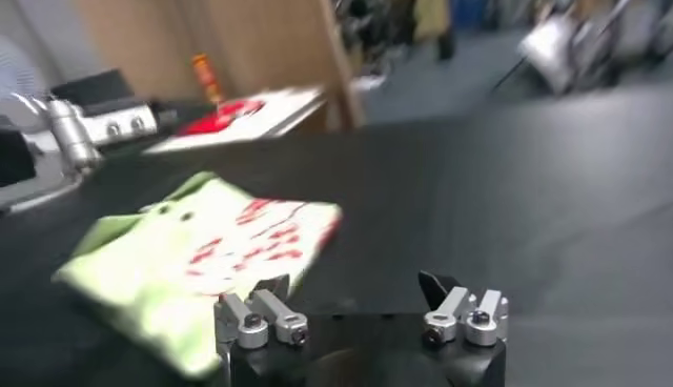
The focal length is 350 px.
Verify: the point at column 537, row 200 has smaller depth from the camera than the point at column 623, row 242. -> No.
What's the camera depth reading for the point at column 318, row 196? Roughly is fine. -> 51 centimeters.
The point at column 491, row 332 or the point at column 530, row 311, which one's closer? -> The point at column 491, row 332.
Checking: how far is the point at column 33, row 316 from my camera right now? Roughly is fine. -> 36 centimeters.
Report the depth value at the point at column 522, row 309. Roughly is fine. -> 26 centimeters.
Please compute the straight-line distance between the point at column 537, row 200 and the point at column 491, row 332. Roughly is fine. -> 31 centimeters.
